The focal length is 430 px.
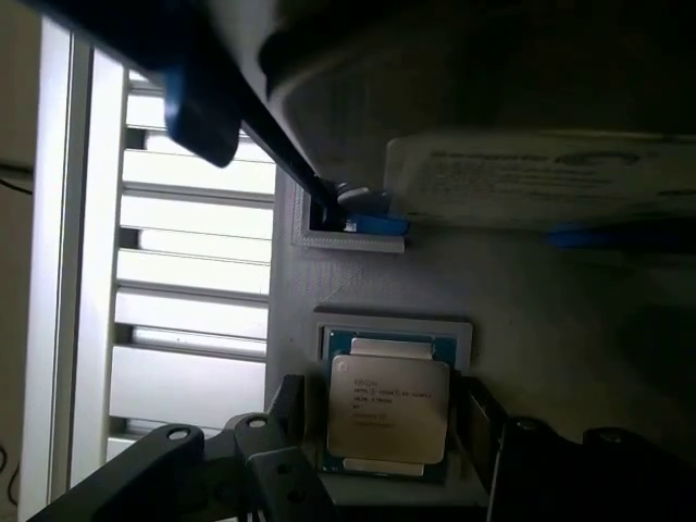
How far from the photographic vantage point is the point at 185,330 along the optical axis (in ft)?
0.571

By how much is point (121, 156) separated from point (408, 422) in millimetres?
151

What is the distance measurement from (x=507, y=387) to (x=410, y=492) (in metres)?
0.053

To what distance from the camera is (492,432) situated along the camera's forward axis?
0.110 metres

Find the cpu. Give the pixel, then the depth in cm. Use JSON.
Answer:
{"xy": [388, 408], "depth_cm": 14.9}

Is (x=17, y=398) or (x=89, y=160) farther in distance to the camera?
(x=17, y=398)

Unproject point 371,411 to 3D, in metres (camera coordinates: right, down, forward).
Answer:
(0.008, 0.051, 0.149)

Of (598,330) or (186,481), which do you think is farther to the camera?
(598,330)

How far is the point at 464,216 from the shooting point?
121 millimetres

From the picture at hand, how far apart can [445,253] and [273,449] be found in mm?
97

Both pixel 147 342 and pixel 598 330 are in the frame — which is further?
pixel 147 342

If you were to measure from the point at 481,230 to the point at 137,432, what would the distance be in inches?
6.40

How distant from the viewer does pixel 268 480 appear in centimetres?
7.6

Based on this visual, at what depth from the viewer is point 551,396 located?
0.160m

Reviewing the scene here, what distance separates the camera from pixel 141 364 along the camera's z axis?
17.6 centimetres

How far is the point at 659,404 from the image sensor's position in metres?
0.157

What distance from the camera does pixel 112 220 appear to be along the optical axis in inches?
6.77

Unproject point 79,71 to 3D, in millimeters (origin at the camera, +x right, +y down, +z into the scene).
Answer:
(-107, -78, 170)
